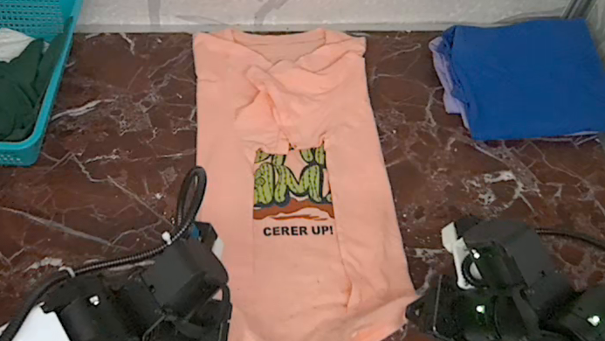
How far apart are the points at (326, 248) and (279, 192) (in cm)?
11.6
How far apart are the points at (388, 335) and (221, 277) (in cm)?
28.8
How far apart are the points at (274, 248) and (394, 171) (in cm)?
23.9
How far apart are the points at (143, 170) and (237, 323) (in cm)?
33.3
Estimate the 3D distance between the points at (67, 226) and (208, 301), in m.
0.357
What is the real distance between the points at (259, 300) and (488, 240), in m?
0.378
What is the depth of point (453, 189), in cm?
102.1
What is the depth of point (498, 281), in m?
0.628
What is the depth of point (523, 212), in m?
0.996
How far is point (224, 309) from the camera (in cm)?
69.3
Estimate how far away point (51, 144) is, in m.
1.079
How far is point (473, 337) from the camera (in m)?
0.679
